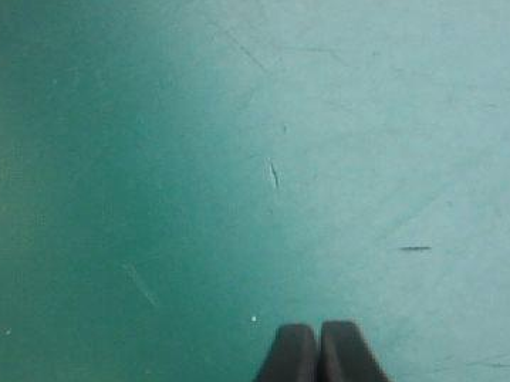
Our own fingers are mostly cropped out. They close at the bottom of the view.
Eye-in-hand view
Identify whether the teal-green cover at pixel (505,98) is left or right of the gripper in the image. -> Confirmed: right.
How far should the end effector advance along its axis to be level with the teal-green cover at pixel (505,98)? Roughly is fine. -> 0.12 metres along the approach axis.
